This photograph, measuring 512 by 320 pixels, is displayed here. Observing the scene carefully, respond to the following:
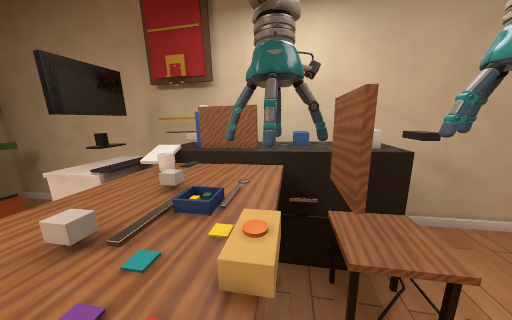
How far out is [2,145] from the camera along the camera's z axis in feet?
7.149

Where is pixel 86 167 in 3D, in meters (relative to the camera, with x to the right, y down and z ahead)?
(-1.297, 0.057, 1.425)

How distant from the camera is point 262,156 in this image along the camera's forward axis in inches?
49.26

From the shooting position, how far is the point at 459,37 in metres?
1.514

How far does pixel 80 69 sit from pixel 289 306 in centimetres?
210.5

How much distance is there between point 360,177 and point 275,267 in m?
0.525

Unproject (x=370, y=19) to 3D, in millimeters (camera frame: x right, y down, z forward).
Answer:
(982, -1205, 1598)

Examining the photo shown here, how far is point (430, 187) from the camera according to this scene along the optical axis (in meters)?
1.787

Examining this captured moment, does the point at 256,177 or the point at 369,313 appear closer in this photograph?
the point at 256,177

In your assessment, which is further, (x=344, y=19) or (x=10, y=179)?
(x=10, y=179)

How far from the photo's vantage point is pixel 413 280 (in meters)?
1.155

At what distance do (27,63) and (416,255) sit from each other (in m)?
4.187

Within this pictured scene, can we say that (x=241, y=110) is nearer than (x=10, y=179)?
Yes

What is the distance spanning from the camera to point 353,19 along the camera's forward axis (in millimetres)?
1620

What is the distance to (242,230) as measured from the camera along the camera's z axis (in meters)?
0.361

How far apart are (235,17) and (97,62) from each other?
66.77 inches

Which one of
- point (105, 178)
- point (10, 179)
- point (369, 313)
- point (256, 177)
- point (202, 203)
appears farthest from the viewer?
point (10, 179)

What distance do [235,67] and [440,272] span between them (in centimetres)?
201.4

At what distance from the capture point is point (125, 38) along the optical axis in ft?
6.672

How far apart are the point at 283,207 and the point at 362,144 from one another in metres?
0.781

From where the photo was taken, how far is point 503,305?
1.048 m

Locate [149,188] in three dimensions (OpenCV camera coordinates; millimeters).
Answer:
(-445, 119, 778)

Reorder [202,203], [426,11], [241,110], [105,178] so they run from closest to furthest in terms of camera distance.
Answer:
[241,110] → [202,203] → [105,178] → [426,11]
